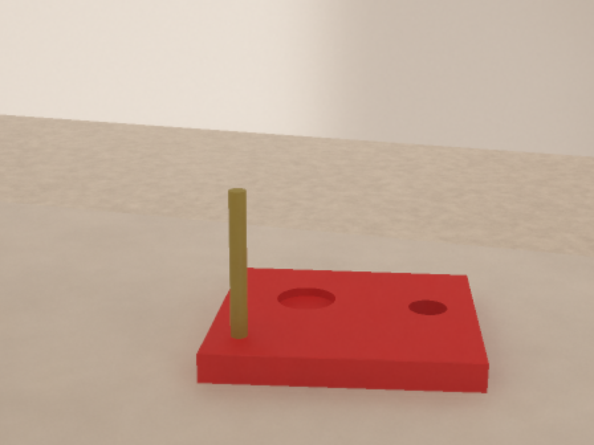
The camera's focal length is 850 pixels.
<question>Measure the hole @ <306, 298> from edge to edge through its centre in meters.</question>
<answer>0.03</answer>
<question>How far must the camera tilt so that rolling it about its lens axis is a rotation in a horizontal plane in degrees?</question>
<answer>73</answer>
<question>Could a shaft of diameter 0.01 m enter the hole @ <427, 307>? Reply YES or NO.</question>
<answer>YES</answer>
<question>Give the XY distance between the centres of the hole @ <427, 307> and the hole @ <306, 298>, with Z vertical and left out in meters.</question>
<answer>0.06</answer>
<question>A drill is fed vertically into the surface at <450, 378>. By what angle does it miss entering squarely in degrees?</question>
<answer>90</answer>
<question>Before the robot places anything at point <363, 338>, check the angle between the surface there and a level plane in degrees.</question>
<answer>0</answer>
